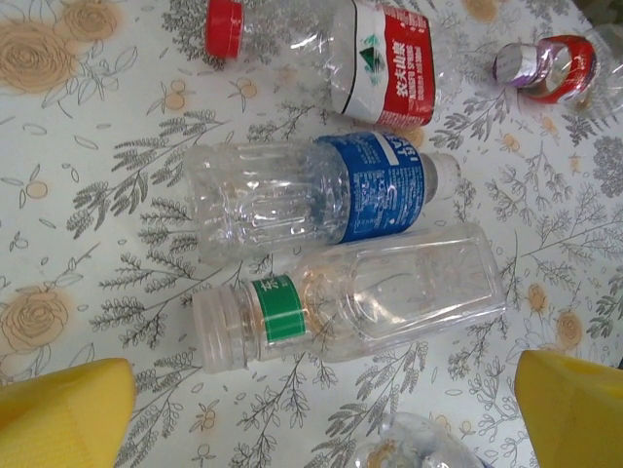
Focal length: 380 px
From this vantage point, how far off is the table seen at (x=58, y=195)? Close to 0.197 m.
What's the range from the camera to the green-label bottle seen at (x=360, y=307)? Roughly 0.180 m from the viewpoint.
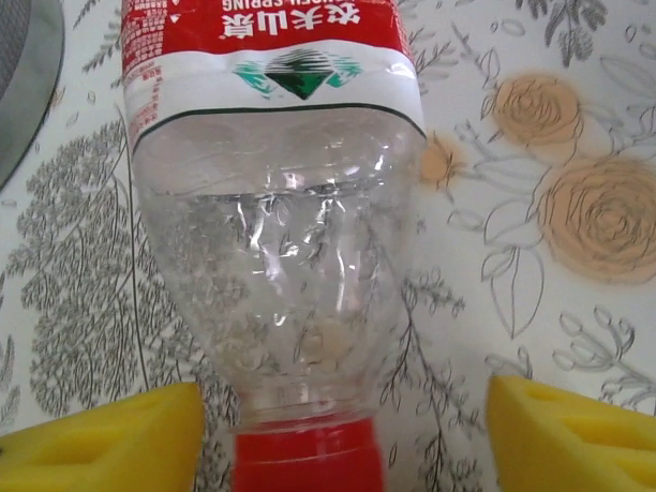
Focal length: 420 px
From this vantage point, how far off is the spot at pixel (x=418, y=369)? Close to 0.115 m.
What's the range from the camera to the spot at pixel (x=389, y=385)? Roughly 0.116 m from the viewpoint.
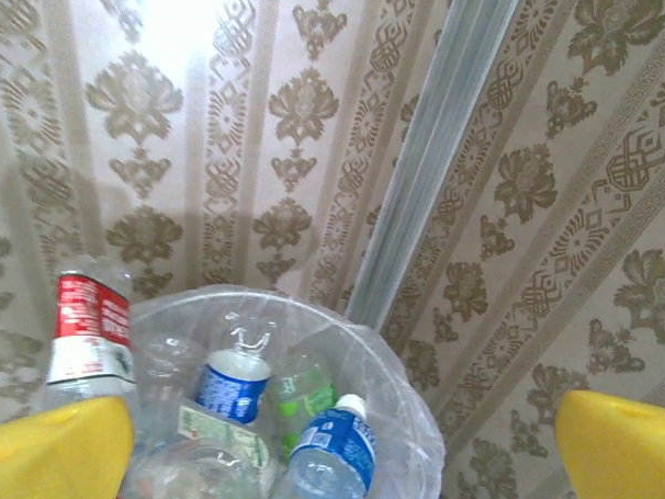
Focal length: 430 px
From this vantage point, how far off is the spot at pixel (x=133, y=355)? Close to 0.355 m.
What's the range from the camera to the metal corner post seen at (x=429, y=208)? Roughly 0.494 m from the viewpoint.
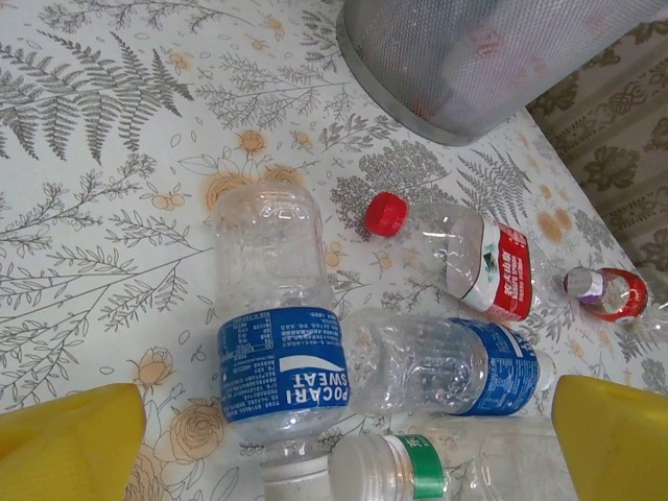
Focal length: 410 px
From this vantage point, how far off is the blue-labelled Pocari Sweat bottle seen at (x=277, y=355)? Close to 0.181 m.
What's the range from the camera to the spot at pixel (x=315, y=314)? Roughly 0.196 m from the viewpoint.
